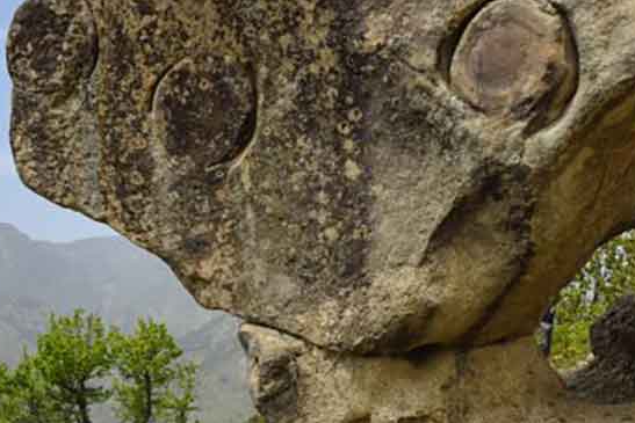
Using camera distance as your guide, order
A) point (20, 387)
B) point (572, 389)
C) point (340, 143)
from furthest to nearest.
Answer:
point (20, 387) > point (572, 389) > point (340, 143)

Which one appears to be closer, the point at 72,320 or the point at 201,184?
the point at 201,184

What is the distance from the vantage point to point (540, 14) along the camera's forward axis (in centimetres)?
1241

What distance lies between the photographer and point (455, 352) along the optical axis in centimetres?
1481

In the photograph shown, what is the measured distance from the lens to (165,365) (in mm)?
34022

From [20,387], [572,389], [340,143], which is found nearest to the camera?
[340,143]

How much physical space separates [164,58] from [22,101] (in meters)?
2.79

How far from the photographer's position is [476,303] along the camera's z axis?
45.9 ft

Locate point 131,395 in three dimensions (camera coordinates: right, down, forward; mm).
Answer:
(-5866, 5802, 33361)

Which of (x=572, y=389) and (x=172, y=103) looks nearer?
(x=172, y=103)

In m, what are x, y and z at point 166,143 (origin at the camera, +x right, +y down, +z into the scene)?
(-2.20, -1.00, 15.07)

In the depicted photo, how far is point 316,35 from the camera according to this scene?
13.6 meters

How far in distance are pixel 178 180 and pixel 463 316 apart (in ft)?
14.8

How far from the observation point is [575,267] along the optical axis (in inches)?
587

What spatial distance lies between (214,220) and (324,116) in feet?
7.80

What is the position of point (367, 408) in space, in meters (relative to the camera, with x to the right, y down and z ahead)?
(0.68, 2.67, 14.29)

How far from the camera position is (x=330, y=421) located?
14323 mm

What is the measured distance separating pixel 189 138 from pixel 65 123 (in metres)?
2.40

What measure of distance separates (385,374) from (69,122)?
20.4 ft

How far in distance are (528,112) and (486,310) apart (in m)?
3.04

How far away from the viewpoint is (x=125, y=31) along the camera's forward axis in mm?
15115

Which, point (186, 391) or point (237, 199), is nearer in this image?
point (237, 199)

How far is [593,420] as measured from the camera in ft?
49.5
